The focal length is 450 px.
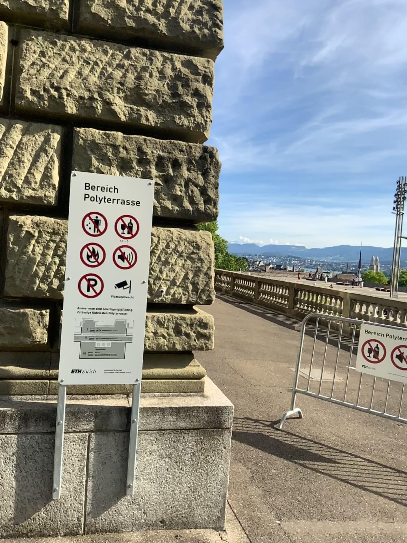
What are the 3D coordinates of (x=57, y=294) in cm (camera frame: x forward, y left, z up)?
(255, 82, -17)

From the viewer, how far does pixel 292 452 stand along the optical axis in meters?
3.79

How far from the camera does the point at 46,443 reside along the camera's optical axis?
240 cm

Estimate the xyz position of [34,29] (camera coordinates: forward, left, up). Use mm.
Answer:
(2477, 924, 1291)

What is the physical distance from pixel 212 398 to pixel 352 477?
1571 millimetres

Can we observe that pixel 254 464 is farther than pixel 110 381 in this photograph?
Yes

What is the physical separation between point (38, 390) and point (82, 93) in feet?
5.40

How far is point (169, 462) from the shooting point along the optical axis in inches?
100

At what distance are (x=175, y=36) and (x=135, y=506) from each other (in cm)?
267

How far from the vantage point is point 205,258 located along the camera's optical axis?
2.81m

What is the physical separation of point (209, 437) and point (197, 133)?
1.75 meters

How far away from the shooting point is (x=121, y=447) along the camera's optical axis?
249 centimetres

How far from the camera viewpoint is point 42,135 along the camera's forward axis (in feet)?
8.09

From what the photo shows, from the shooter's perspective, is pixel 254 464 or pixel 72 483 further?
pixel 254 464

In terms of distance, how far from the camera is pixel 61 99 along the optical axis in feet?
8.10

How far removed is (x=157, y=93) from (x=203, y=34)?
46 cm

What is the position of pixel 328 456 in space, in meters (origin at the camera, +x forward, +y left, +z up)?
(3.77, -1.05, -1.59)

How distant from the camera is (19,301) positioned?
2492 mm

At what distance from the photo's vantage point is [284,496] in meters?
3.05

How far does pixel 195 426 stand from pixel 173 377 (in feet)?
1.00
